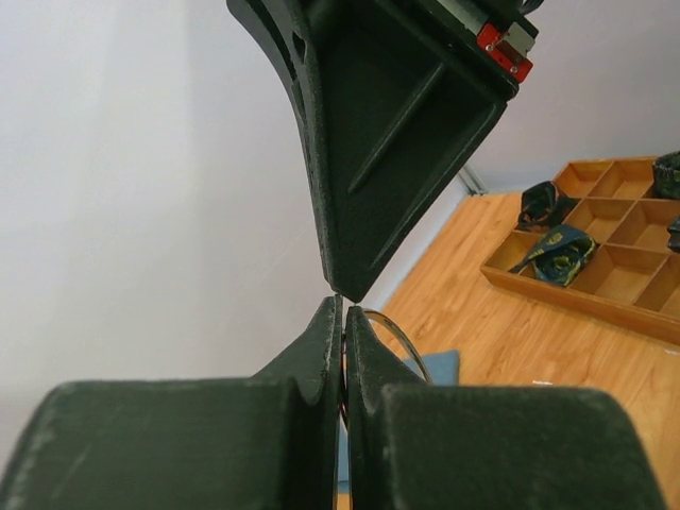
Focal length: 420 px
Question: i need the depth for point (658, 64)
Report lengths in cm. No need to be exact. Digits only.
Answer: 57

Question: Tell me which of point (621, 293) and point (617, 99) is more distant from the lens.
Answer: point (617, 99)

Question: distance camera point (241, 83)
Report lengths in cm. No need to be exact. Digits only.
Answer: 76

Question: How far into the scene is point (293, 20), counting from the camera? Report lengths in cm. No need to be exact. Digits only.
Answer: 12

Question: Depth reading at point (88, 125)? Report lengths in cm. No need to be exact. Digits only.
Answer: 66

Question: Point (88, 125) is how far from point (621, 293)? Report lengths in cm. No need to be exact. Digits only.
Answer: 82

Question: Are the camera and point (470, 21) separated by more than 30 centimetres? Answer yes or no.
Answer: no

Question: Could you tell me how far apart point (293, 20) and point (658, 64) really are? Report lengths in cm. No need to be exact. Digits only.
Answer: 66

